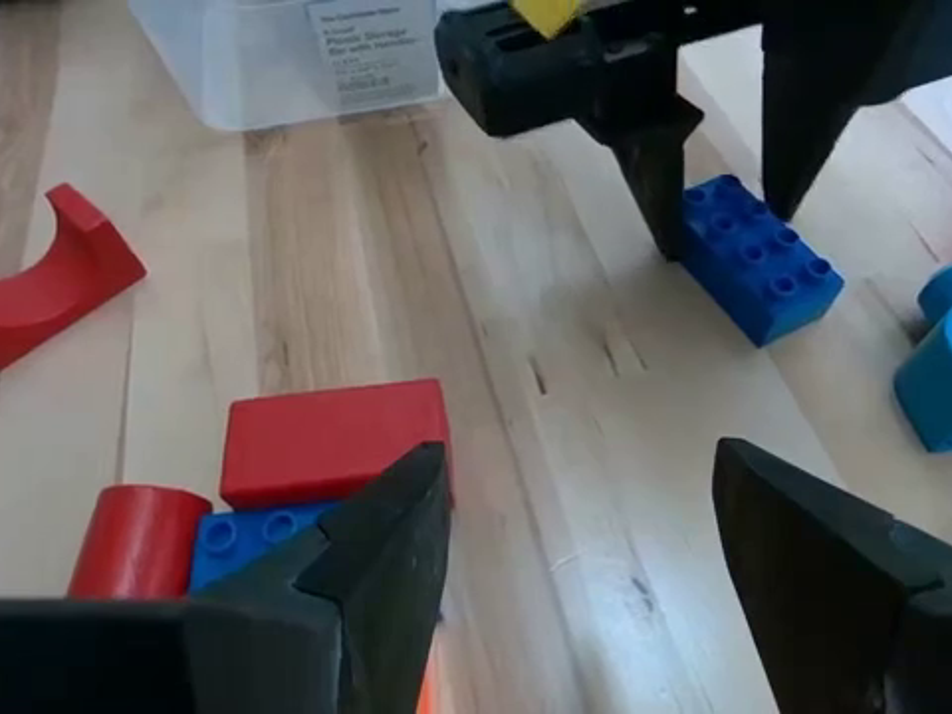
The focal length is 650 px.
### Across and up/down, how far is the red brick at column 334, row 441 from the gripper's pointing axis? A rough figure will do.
left by 6 centimeters, then down by 3 centimeters

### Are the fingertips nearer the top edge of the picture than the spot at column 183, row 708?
yes

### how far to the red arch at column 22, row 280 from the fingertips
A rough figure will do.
roughly 23 centimeters

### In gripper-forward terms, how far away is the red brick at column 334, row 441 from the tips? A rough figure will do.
roughly 6 centimeters

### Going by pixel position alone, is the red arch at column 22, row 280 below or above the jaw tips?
above

